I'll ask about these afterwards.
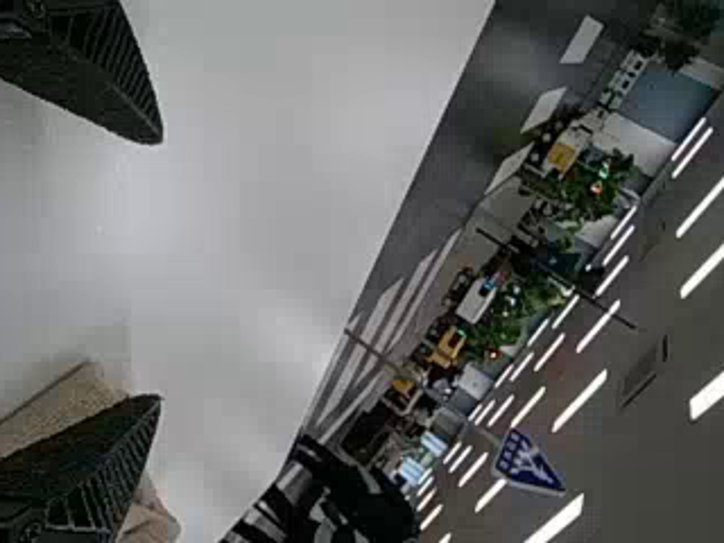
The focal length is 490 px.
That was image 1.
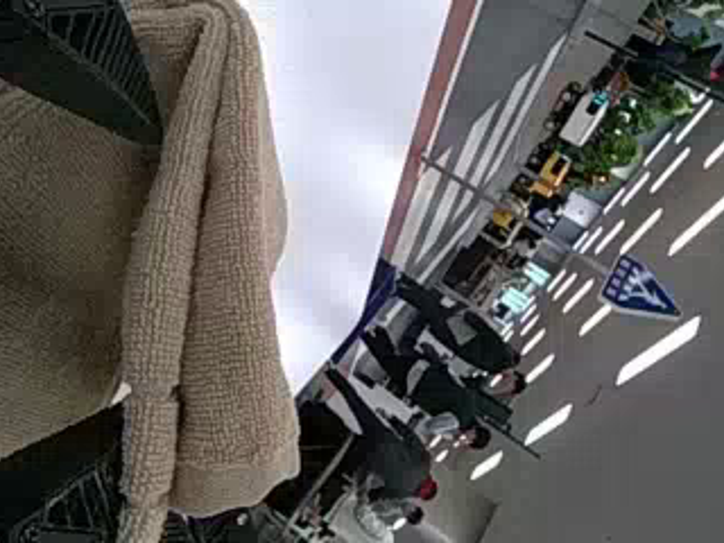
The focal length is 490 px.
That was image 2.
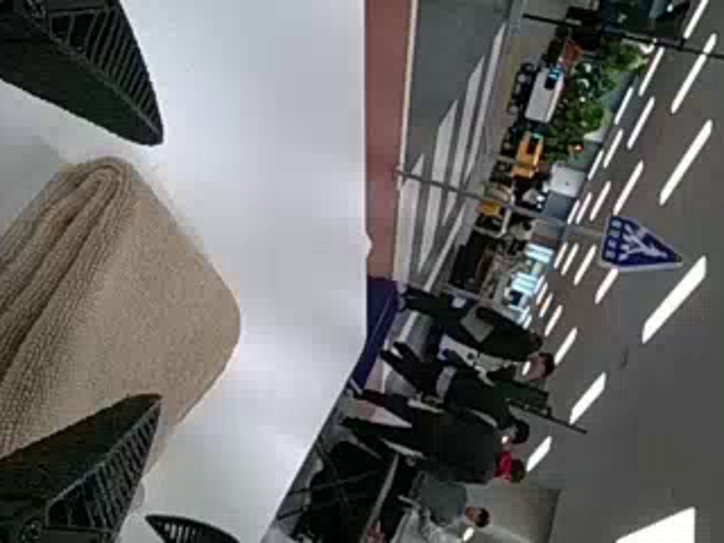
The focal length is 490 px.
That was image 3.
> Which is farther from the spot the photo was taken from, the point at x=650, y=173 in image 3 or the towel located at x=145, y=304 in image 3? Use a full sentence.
Comparing how far the point at x=650, y=173 in image 3 and the towel located at x=145, y=304 in image 3 are from the camera, the farther is the point at x=650, y=173 in image 3.
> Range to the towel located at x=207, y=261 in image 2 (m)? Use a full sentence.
The image puts the towel located at x=207, y=261 in image 2 at a depth of 0.17 m.
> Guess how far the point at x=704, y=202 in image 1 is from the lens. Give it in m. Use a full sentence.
The camera sees the point at x=704, y=202 in image 1 at a depth of 6.49 m.
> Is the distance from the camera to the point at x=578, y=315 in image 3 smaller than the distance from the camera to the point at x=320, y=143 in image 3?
No.
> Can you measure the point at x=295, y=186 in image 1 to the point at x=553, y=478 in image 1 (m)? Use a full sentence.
The Euclidean distance from the point at x=295, y=186 in image 1 to the point at x=553, y=478 in image 1 measures 3.42 m.
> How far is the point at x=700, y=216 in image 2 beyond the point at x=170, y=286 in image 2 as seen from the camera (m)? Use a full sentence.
The front-to-back separation from the point at x=170, y=286 in image 2 back to the point at x=700, y=216 in image 2 is 5.42 m.
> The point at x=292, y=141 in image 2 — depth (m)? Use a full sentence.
Along the camera's viewing axis, the point at x=292, y=141 in image 2 is 0.35 m out.
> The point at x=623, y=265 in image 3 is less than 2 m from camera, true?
No.
